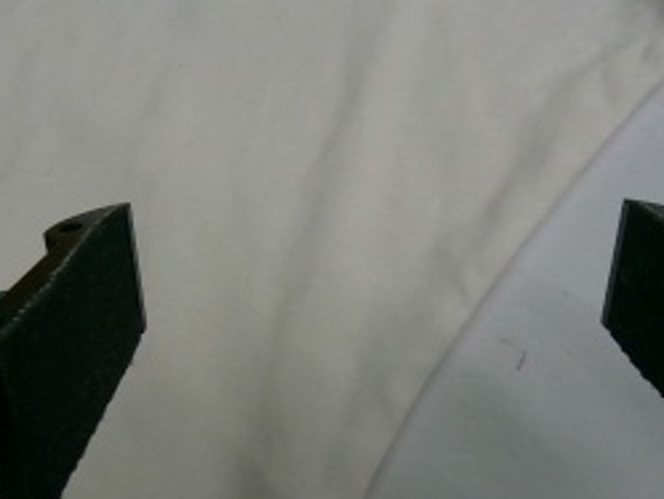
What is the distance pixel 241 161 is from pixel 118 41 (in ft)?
0.303

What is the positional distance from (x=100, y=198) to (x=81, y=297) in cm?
10.5

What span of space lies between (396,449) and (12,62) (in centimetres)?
20.9

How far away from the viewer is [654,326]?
0.090m

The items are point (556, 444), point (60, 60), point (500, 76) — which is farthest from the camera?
point (60, 60)

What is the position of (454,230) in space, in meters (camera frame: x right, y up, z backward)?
(0.033, 0.005, -0.158)

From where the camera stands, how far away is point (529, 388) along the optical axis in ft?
0.430

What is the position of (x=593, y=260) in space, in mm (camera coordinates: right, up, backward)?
(67, -3, -150)

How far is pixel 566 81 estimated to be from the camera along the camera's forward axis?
0.190 m

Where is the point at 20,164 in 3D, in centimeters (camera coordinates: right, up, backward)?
(-10.4, 2.8, -18.8)

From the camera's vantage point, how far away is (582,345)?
136 mm

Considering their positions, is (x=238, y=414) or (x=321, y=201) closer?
(x=238, y=414)

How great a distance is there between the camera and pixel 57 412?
7.2 centimetres

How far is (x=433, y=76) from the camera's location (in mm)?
197

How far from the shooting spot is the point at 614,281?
9.9cm

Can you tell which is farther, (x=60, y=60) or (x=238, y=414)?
(x=60, y=60)

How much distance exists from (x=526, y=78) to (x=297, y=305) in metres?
0.111

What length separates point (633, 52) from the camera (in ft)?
0.643

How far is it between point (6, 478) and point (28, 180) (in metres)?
0.142

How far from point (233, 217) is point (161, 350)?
44mm

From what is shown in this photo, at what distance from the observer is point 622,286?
97 mm

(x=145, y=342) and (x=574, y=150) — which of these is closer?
(x=145, y=342)

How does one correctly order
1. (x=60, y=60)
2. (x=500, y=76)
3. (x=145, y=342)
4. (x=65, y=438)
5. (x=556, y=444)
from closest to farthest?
(x=65, y=438) < (x=556, y=444) < (x=145, y=342) < (x=500, y=76) < (x=60, y=60)
